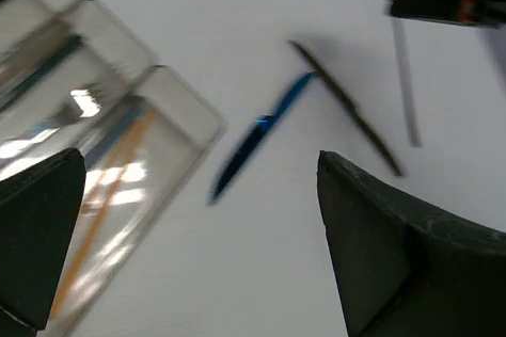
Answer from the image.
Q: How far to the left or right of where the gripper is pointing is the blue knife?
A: About 5.6 centimetres right, I think.
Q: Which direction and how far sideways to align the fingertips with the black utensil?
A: Should be 17.1 centimetres right.
